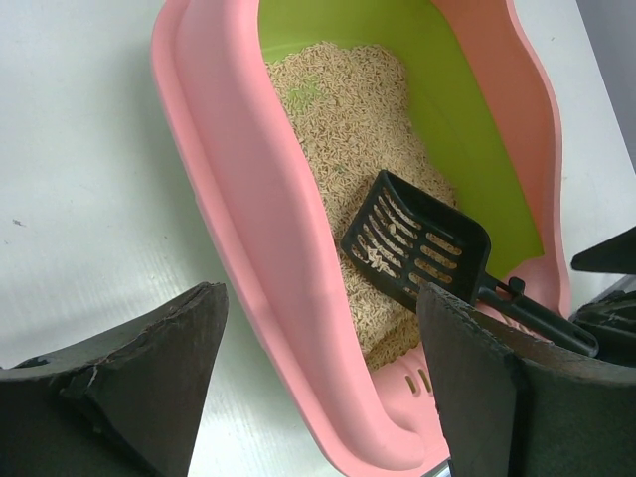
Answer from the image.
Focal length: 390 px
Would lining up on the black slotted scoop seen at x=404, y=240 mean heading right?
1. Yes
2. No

1

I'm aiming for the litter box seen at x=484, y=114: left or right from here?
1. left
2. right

2

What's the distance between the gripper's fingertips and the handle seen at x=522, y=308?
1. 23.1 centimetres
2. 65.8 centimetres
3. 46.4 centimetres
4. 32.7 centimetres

1

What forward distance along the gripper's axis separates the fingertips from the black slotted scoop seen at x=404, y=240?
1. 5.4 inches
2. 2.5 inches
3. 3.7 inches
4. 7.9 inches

1

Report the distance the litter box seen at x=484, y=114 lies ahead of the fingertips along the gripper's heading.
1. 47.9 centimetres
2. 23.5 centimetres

2

